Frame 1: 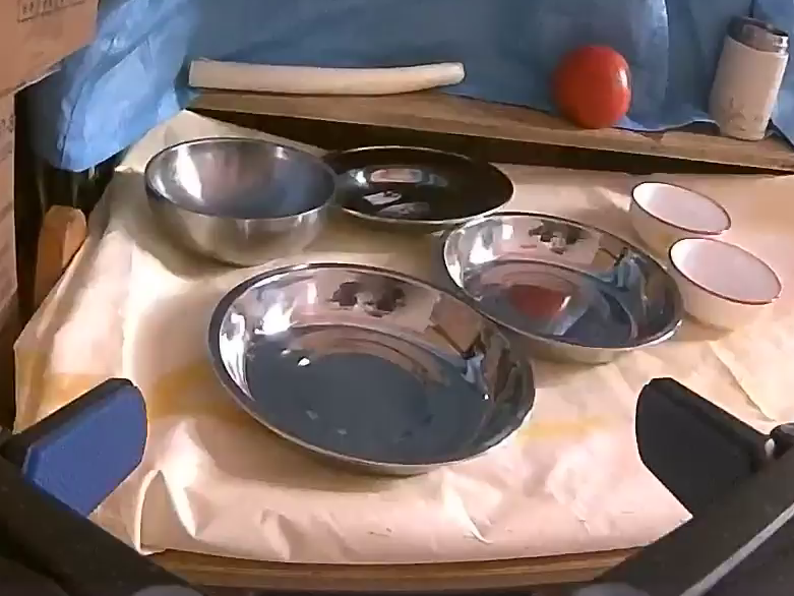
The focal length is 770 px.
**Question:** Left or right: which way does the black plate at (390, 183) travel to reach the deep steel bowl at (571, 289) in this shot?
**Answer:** right

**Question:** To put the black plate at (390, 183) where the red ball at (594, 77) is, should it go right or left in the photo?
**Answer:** right

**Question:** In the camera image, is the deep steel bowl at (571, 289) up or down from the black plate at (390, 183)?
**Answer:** down

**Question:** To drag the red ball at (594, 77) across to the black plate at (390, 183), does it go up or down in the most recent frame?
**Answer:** down

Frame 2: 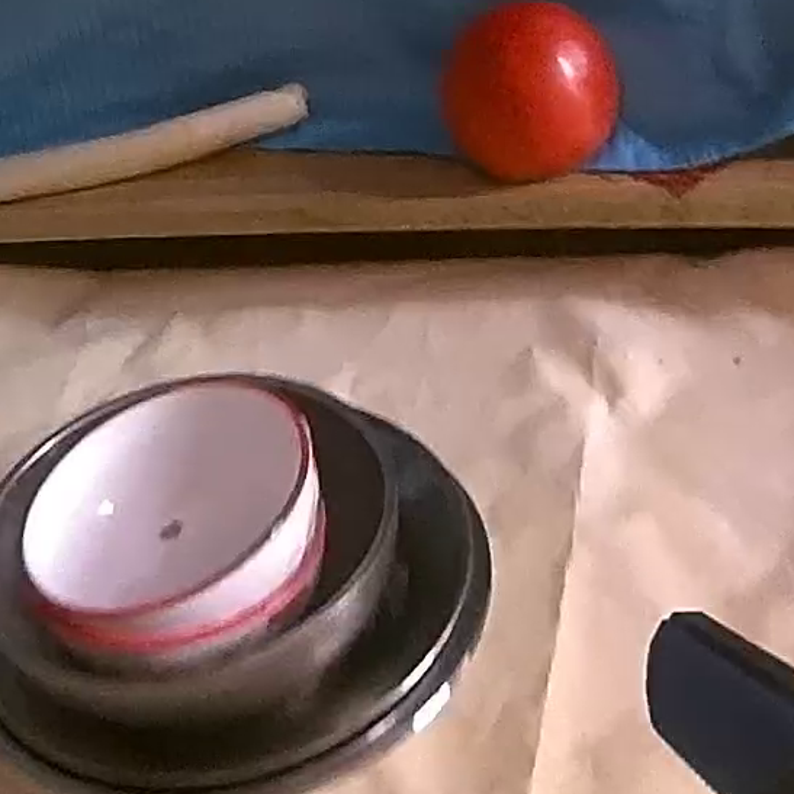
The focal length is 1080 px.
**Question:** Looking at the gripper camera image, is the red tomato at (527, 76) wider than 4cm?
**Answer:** yep

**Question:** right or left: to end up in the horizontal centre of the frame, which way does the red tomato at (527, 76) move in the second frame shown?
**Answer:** left

